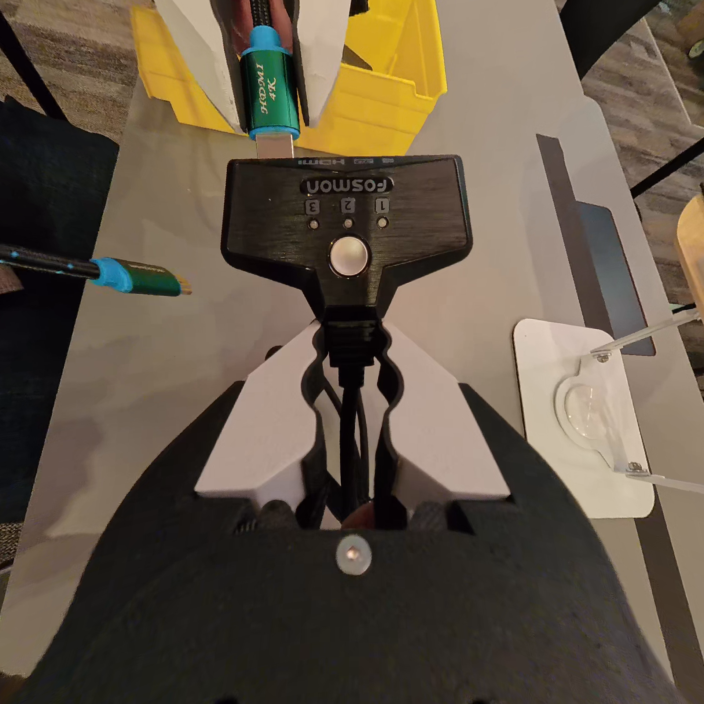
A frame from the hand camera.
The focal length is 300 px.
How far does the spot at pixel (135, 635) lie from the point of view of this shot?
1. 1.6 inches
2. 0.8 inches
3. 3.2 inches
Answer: 1
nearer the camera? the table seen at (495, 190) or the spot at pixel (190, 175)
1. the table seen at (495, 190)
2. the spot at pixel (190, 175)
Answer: 2
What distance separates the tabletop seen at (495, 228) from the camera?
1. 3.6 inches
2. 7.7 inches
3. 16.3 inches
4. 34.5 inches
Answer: 3
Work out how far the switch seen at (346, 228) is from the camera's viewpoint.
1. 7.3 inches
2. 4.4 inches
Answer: 2
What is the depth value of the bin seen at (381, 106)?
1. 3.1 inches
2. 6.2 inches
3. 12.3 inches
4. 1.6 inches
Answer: 3
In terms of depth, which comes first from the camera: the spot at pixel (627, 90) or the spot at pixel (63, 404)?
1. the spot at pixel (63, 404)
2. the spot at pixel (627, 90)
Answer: 1
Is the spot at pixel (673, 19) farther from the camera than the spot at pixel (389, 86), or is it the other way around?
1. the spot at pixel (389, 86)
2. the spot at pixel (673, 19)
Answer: 2
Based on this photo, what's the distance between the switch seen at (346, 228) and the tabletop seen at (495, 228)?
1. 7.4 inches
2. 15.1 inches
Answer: 2
